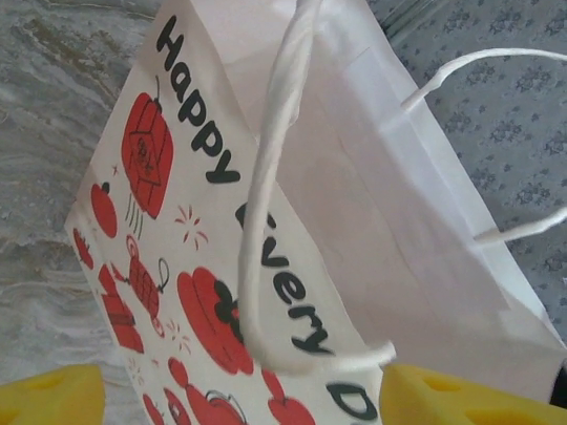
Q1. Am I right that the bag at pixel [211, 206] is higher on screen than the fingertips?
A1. yes

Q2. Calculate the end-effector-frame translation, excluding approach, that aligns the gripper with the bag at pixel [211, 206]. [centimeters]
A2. 1.2 to the left; 1.1 up

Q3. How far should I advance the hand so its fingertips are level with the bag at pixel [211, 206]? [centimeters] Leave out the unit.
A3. 8.2

